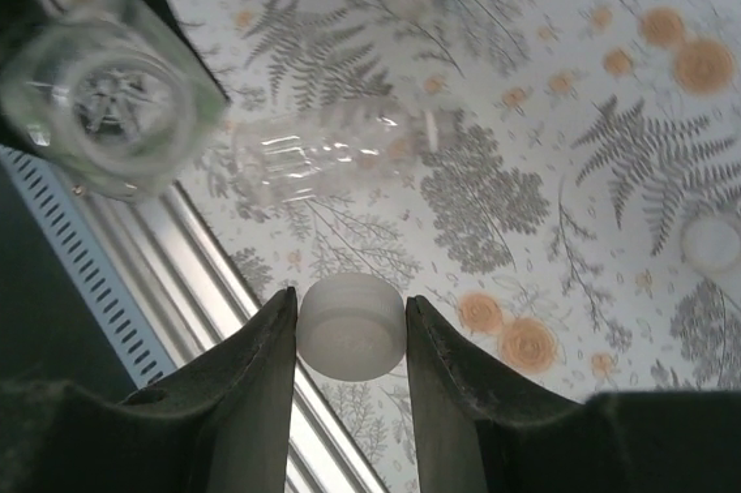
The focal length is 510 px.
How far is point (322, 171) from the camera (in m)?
0.420
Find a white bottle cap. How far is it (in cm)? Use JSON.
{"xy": [716, 240], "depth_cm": 35.4}
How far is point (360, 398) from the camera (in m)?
0.398
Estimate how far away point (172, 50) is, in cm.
18.5
